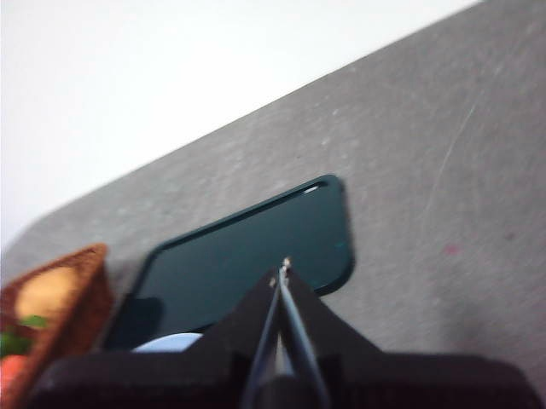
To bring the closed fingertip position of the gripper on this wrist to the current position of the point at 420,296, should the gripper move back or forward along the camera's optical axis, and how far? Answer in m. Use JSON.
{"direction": "forward", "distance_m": 0.137}

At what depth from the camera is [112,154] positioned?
86.8cm

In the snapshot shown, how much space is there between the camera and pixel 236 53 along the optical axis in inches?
28.39

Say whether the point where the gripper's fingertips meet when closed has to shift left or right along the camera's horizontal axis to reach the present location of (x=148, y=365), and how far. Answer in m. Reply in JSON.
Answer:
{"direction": "left", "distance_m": 0.020}

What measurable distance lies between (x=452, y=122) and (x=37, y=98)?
2.612 ft

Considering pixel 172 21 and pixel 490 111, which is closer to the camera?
pixel 490 111

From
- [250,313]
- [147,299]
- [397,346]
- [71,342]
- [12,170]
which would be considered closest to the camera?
[250,313]

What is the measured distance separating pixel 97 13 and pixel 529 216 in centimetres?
74.8

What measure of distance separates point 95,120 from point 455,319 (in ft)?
2.643

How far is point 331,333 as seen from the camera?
8.7cm

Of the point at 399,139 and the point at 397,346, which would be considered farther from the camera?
the point at 399,139

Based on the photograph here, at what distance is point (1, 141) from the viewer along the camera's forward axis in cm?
86.1

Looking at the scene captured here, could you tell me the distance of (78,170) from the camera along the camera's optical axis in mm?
899

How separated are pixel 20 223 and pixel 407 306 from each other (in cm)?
106.5

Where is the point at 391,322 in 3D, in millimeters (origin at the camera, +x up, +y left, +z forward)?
(-79, -74, 256)

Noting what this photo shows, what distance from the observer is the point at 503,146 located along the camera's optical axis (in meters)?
0.333

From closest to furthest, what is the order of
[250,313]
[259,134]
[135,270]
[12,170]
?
[250,313] → [135,270] → [259,134] → [12,170]

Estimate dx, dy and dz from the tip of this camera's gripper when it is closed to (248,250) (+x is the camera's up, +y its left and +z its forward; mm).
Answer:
(-19, 33, 268)

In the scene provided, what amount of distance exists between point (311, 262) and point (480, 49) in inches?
14.78

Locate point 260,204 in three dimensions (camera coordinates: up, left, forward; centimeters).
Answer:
(-0.2, 2.3, 45.1)

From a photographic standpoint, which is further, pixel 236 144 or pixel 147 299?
pixel 236 144

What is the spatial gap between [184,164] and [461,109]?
503 millimetres

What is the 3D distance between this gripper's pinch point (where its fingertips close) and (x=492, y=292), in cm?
17.4

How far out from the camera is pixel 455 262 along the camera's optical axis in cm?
26.7

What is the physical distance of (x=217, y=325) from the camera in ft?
0.296

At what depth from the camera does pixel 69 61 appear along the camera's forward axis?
0.750 m

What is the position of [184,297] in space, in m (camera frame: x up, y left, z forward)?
(-0.094, 0.094, 0.382)
